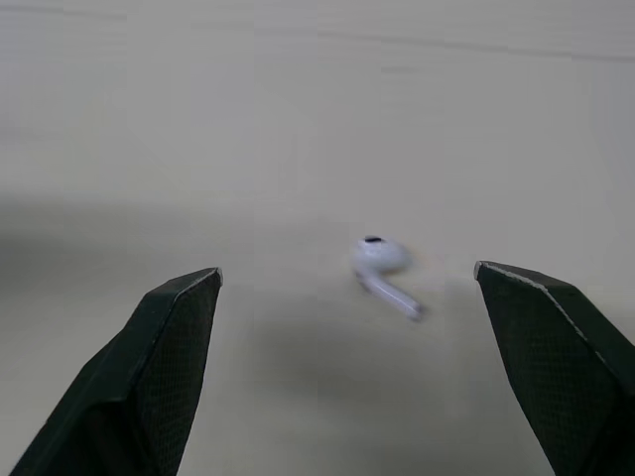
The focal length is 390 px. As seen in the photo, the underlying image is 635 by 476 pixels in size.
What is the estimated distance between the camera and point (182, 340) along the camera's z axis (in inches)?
2.82

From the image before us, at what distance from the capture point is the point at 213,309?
96mm

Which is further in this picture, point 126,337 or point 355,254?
point 355,254

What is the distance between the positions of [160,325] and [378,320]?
2.78 inches

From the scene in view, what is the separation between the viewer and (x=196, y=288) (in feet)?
0.28

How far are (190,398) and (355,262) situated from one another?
0.228 feet

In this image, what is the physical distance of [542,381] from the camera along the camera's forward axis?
71mm

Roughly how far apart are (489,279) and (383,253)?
0.04 m

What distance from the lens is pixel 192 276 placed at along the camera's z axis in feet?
0.31

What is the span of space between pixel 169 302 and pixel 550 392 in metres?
0.07

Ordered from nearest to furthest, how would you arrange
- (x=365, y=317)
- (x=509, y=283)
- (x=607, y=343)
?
(x=607, y=343)
(x=509, y=283)
(x=365, y=317)

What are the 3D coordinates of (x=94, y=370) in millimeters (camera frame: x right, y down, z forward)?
(-35, 20, 59)

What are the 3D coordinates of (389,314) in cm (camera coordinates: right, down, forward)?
(2.2, 2.3, 12.0)

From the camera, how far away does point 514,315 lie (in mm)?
81

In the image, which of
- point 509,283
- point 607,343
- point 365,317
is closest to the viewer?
point 607,343

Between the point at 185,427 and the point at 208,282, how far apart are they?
0.03 metres

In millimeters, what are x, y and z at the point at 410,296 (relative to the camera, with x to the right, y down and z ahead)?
(29, 18, 123)

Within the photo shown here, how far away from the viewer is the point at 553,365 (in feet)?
0.22

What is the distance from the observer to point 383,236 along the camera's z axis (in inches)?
5.33

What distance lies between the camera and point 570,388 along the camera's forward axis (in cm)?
6.4

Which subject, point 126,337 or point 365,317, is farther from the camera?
point 365,317

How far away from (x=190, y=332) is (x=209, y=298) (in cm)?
1.7
